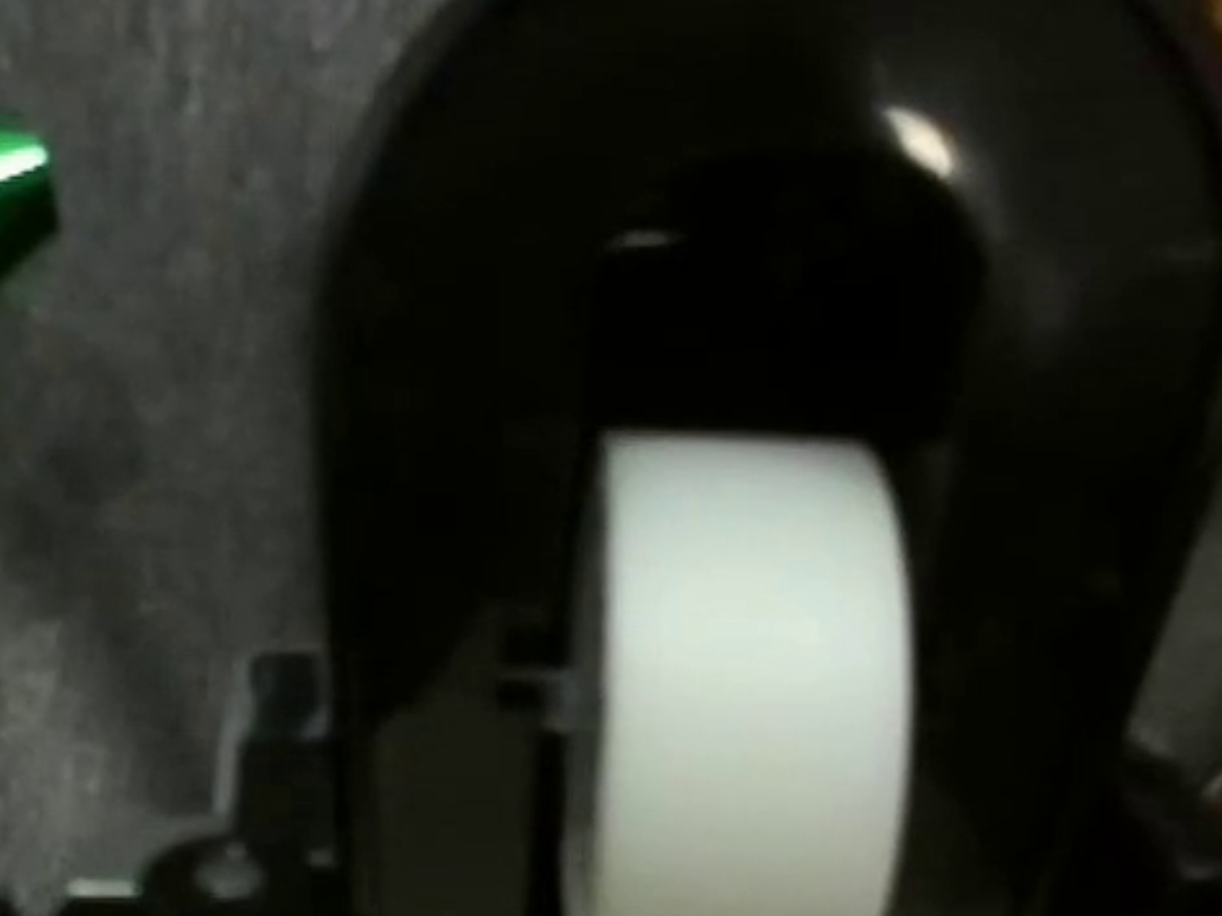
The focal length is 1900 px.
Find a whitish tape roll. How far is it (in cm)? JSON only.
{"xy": [740, 642], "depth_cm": 12.7}
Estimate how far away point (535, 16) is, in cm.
11.8
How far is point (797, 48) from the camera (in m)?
0.117
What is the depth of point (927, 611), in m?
0.136
